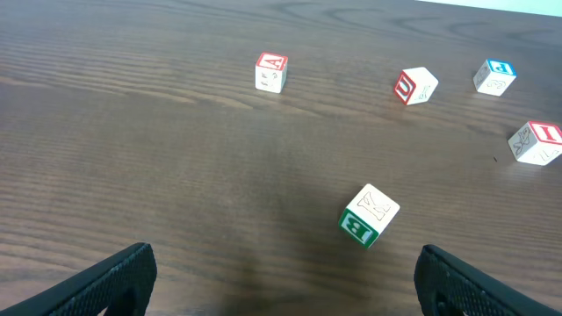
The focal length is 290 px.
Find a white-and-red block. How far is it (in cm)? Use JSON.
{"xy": [416, 84], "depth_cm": 31.0}
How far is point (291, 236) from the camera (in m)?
0.221
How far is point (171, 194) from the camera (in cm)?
23.5
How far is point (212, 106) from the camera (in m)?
0.304
